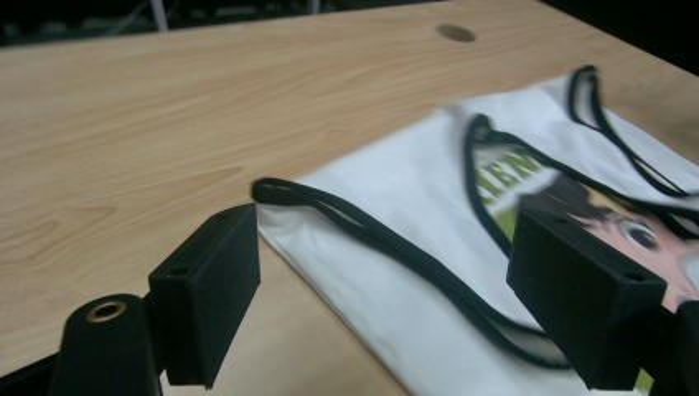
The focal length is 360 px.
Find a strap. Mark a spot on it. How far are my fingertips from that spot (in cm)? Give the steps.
Where the fingertips would meet: pixel (379, 222), depth: about 11.4 cm
Strap: pixel (276, 192), depth: about 19.5 cm
Ahead = object depth - fingertip depth = 19.5 - 11.4 = 8.1 cm
Right of the fingertips: about -5.0 cm
Down from the fingertips: about -1.1 cm
Total distance = sqrt(ahead^2 + right^2 + down^2) = sqrt(8.1^2 + (-5.0)^2 + (-1.1)^2) = 9.6 cm
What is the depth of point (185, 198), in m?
0.20
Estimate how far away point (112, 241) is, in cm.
17.8
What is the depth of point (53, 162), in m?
0.21
